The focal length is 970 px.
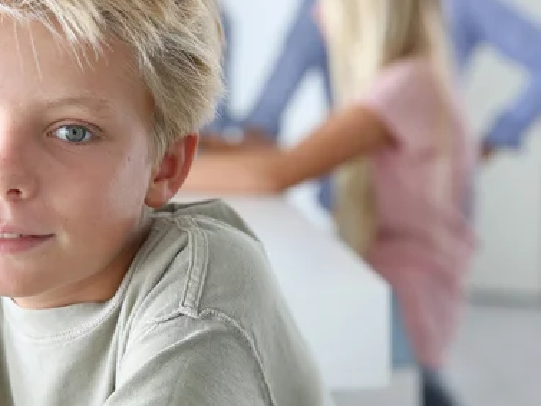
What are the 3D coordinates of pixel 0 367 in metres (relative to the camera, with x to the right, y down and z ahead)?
(-0.17, 0.10, 0.61)

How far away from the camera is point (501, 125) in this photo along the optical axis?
196 cm

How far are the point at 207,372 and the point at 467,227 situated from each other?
114cm

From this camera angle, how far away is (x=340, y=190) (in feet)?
5.22

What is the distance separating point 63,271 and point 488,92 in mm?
3147

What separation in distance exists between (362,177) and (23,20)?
3.53 feet

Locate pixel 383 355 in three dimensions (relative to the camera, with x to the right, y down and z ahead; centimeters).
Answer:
(9, 12, 78)

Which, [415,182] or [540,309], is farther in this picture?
[540,309]

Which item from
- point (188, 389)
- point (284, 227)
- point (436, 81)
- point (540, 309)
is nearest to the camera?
point (188, 389)

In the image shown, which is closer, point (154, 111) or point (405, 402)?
point (154, 111)

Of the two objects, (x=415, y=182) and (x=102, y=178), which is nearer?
(x=102, y=178)

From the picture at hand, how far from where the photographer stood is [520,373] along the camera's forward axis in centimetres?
265

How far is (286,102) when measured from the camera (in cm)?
193

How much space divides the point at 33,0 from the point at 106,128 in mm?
73

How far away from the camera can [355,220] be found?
1546 mm

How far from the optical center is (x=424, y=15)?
148 cm

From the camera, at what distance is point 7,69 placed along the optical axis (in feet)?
1.55

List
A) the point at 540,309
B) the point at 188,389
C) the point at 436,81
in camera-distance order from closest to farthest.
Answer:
the point at 188,389, the point at 436,81, the point at 540,309

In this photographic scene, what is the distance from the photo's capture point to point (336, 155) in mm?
1333

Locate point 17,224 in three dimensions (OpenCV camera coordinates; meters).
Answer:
(-0.13, 0.01, 0.48)

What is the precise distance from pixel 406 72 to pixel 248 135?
1.34ft

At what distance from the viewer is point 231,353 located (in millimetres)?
493

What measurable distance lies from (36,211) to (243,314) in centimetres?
12
